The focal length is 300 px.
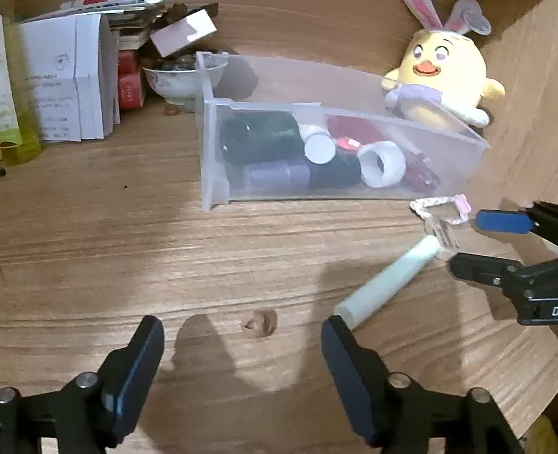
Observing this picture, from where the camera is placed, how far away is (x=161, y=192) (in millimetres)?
207

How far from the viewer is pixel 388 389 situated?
2.74 inches

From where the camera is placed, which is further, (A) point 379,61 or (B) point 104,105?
(A) point 379,61

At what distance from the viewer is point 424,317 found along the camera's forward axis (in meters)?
0.16

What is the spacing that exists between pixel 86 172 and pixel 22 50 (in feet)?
0.49

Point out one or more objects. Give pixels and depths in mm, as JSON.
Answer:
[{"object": "pale green stick", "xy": [389, 279], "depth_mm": 165}]

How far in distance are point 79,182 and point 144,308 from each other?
0.458ft

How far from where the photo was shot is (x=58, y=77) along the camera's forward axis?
196mm

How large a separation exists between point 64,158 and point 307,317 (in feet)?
0.84

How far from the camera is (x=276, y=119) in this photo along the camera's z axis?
16.8 cm

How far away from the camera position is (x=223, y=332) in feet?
0.45

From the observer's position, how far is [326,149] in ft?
0.64

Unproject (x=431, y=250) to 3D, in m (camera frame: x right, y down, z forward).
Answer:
(0.109, 0.015, 0.191)

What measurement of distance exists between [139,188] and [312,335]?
0.531 ft

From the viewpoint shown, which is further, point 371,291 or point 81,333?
point 371,291

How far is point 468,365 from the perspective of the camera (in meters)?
0.14

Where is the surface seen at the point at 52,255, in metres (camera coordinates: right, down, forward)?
(-0.140, 0.016, 0.147)

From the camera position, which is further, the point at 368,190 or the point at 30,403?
the point at 368,190
